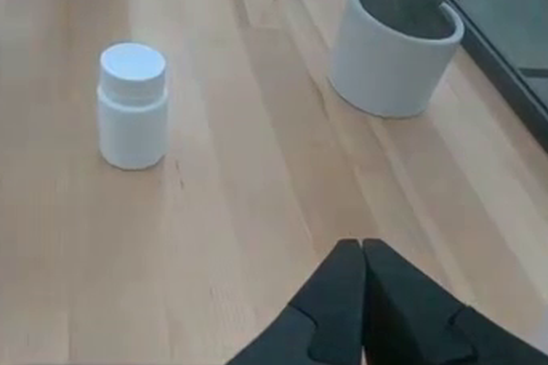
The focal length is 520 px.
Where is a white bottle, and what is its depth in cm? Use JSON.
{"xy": [130, 87], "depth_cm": 28.4}
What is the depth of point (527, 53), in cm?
260.2
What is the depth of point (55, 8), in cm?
42.2
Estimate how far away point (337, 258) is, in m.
0.095
